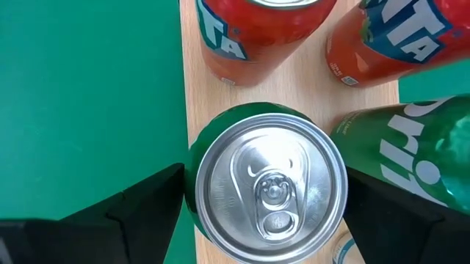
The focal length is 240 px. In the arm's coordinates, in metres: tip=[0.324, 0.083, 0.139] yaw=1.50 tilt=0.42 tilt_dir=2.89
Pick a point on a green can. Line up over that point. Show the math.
Green can: pixel (268, 182)
Spot straight below the gripper: (261, 173)
Error right in the image ≈ -0.003 m
Error up in the image ≈ 0.001 m
Image right, in the arm's axes = (cos(yaw), sin(yaw)) = (cos(1.50), sin(1.50)) = (0.071, 0.997)
Image up, in the arm's axes = (-sin(yaw), cos(yaw)) = (-0.997, 0.071)
Move = error right × image right + error up × image up = -0.003 × (0.071, 0.997) + 0.001 × (-0.997, 0.071) = (-0.001, -0.003) m
Target = tip + move = (0.324, 0.083) + (-0.001, -0.003) = (0.323, 0.080) m
Distance to move = √((-0.001)² + (-0.003)²) = 0.003 m
Lined up to begin with (within 0.02 m)? 0.003 < 0.02, so yes
